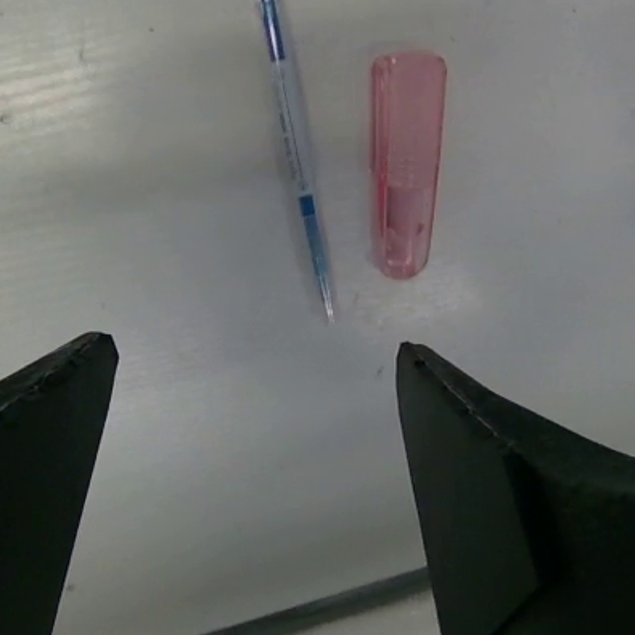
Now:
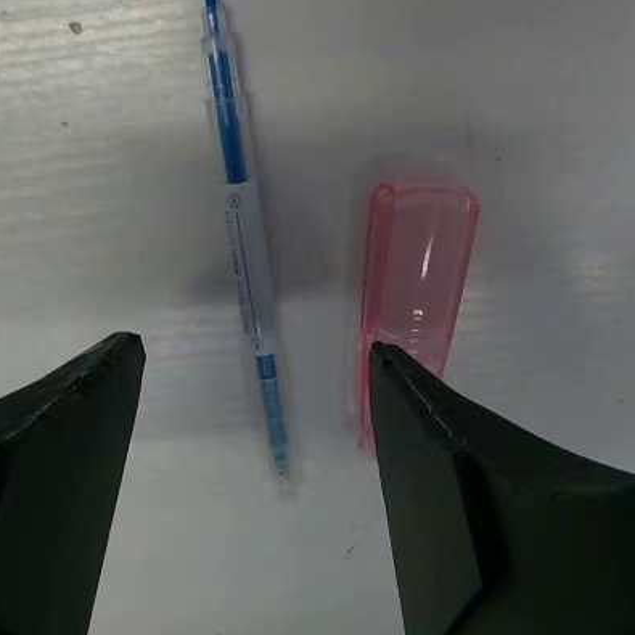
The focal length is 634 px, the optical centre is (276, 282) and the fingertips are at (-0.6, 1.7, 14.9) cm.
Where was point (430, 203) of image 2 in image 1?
[412, 67]
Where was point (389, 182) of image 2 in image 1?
[383, 54]
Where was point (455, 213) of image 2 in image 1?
[431, 74]
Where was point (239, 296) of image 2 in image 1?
[286, 149]
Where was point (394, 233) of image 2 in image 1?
[391, 94]
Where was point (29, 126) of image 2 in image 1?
[126, 32]
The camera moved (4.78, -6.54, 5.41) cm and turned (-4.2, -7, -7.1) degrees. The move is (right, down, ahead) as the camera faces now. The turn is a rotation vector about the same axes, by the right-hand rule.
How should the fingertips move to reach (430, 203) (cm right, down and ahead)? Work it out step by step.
Match in image 1: (412, 67)
Lens distortion: small
Without the rotation = (412, 67) rotated by (4.2, 7, 7.1) degrees = (531, 29)
Disparity in y = 29 - 203 = -174 px
Pixels from centre = 29 - 282 = -253 px
Depth = (focal length * move down - pixels from centre * move ahead) / disparity = (634 * (-6.54) - (-253) * 5.41) / (-174) = (-4146.36 - (-1368.73)) / (-174) = -2777.63 / (-174) = 16.0 cm
Right of the camera = (x - centre x) * depth / focal length = (430 - 276) * 16.0 / 634 = 3.9 cm
Down from the camera = (y - centre y) * depth / focal length = (203 - 282) * 16.0 / 634 = -2.0 cm
From the fingertips = (right, down, depth) - fingertips = (3.9, -2.0, 16.0) - (-0.6, 1.7, 14.9) = (4.5, -3.7, 1.1) cm
Between the fingers? no
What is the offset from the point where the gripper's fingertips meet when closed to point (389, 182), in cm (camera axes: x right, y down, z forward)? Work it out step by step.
Match in image 1: (383, 54)
Lens distortion: small
Without the rotation = (383, 54) rotated by (4.2, 7, 7.1) degrees = (502, 13)
Disparity in y = 13 - 182 = -169 px
Pixels from centre = 13 - 282 = -269 px
Depth = (focal length * move down - pixels from centre * move ahead) / disparity = (634 * (-6.54) - (-269) * 5.41) / (-169) = (-4146.36 - (-1455.29)) / (-169) = -2691.07 / (-169) = 15.9 cm
Right of the camera = (x - centre x) * depth / focal length = (389 - 276) * 15.9 / 634 = 2.8 cm
Down from the camera = (y - centre y) * depth / focal length = (182 - 282) * 15.9 / 634 = -2.5 cm
From the fingertips = (right, down, depth) - fingertips = (2.8, -2.5, 15.9) - (-0.6, 1.7, 14.9) = (3.4, -4.2, 1.0) cm
Between the fingers? no
